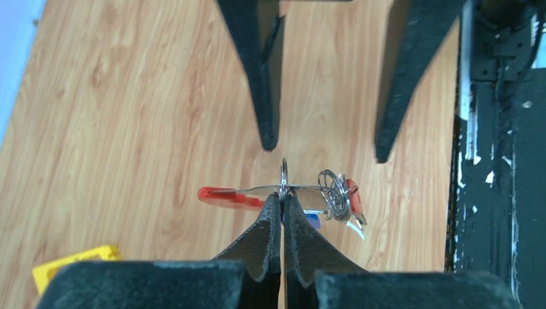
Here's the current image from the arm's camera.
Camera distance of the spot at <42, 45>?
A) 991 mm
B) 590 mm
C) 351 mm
B
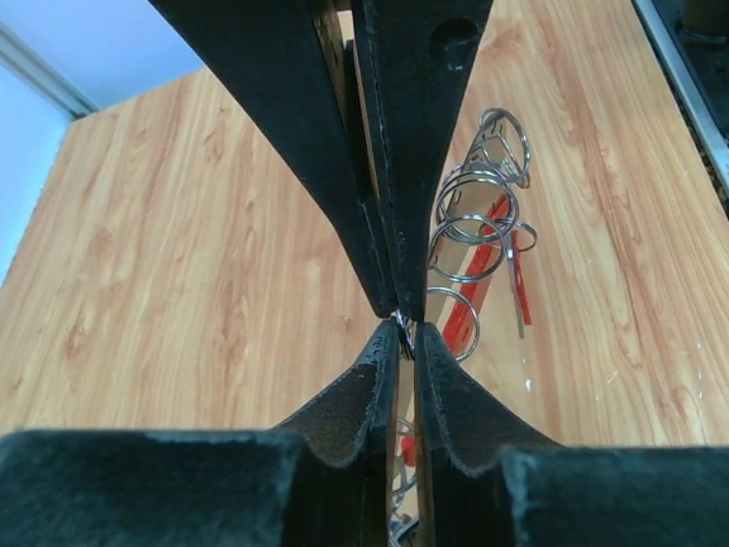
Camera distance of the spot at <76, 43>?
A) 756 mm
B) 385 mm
A
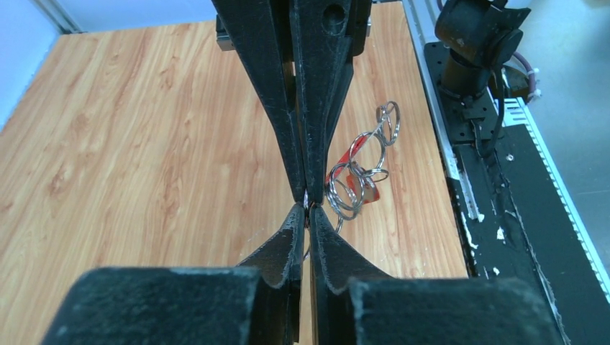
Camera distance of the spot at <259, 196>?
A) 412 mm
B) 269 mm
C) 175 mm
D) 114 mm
A
